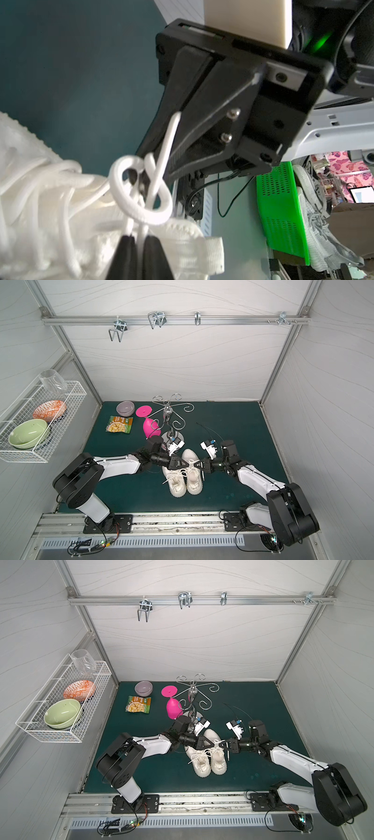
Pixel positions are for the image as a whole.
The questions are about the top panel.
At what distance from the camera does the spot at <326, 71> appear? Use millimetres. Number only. 133
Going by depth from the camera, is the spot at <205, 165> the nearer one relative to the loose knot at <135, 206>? no
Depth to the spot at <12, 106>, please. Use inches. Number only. 6.0
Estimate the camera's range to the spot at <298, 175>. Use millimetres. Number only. 717
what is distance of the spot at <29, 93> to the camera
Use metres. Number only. 0.169
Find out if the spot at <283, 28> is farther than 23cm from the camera no
